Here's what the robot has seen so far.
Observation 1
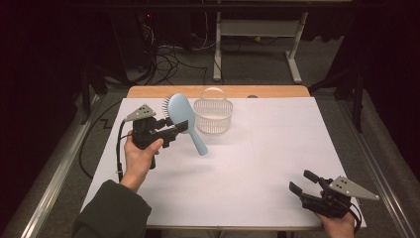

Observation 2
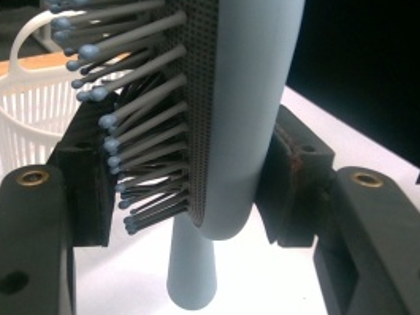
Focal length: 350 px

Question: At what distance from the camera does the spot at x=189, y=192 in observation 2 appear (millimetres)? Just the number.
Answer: 98

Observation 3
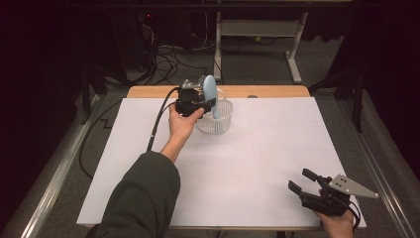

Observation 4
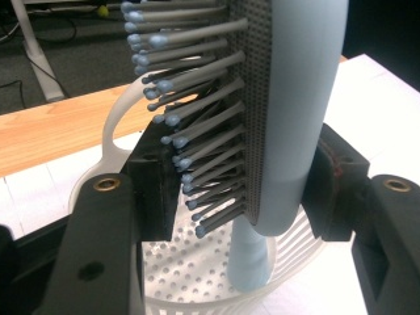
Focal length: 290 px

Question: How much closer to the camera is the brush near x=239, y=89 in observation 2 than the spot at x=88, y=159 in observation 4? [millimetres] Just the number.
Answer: 190

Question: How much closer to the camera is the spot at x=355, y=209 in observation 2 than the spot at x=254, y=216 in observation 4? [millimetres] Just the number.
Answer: 27

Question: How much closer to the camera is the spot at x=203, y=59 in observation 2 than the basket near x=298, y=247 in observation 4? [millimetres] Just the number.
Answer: 163

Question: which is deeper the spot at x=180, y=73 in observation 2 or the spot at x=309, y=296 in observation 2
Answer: spot at x=309, y=296 in observation 2

